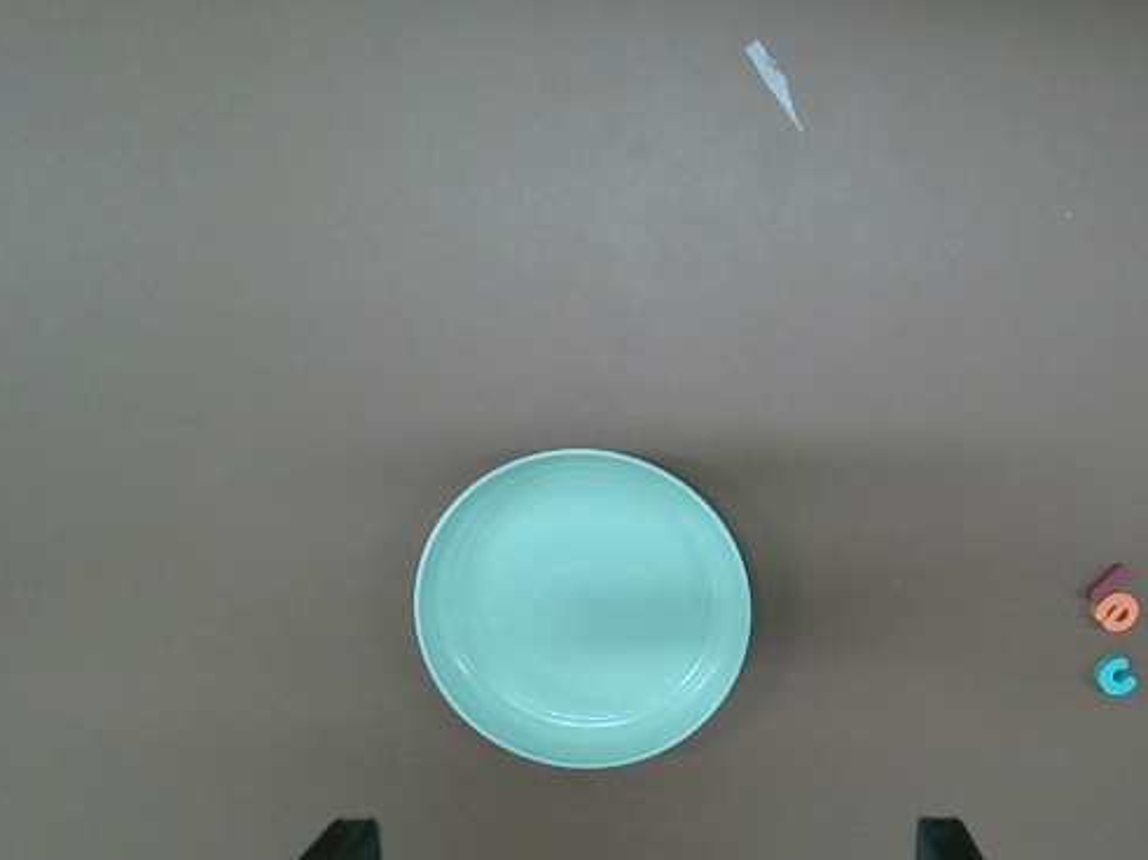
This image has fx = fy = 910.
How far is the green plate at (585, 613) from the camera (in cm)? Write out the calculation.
Real size ≈ 19.8 cm
Opposite edges: (466, 491), (701, 726)
Apparent size = √((701 - 466)² + (726 - 491)²) = 332 px
Depth = focal length × real size / apparent size = 910 × 19.8 / 332 = 54.3 cm
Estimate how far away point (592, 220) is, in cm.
51.2
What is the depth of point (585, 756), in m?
0.555
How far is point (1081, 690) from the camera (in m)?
0.573
